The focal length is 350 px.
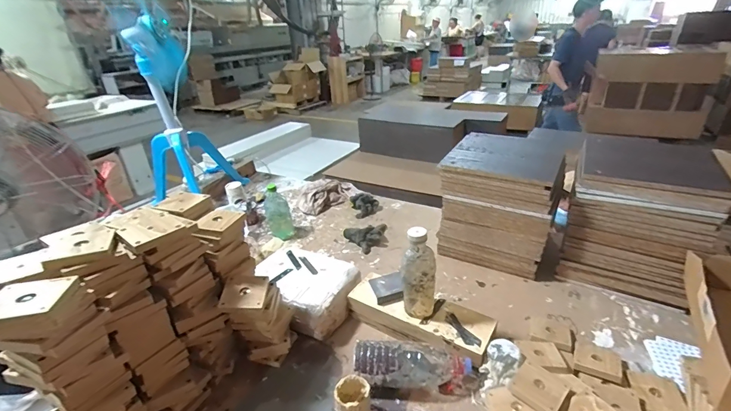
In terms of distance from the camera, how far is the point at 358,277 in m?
0.93

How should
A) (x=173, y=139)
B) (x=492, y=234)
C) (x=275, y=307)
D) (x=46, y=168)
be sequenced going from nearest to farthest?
(x=275, y=307), (x=492, y=234), (x=46, y=168), (x=173, y=139)

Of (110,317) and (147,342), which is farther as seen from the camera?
(147,342)

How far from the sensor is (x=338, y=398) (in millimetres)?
643

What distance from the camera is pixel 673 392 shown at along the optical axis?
26.57 inches

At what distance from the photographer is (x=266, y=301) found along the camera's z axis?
693mm

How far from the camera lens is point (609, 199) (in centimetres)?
84.2

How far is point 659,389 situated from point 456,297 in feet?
1.42

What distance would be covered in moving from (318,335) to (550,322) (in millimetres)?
556

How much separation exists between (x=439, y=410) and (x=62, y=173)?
1295 mm

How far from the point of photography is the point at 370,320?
0.86 m

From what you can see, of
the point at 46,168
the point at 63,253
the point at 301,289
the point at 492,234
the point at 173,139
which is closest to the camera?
the point at 63,253

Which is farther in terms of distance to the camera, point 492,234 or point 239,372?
point 492,234

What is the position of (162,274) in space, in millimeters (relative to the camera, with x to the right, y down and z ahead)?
(-354, 121, 614)

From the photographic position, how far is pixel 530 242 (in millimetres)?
931

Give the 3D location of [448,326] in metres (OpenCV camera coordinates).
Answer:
(0.180, 0.264, 0.769)

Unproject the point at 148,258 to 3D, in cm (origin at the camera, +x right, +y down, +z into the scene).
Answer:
(-35.1, 8.6, 56.9)

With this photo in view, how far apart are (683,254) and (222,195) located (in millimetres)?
1517

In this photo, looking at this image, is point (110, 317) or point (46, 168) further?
point (46, 168)

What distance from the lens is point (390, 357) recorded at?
0.70 m

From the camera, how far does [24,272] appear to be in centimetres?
50.3

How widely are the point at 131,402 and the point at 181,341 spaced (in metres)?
0.11

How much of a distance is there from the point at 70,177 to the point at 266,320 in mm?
887
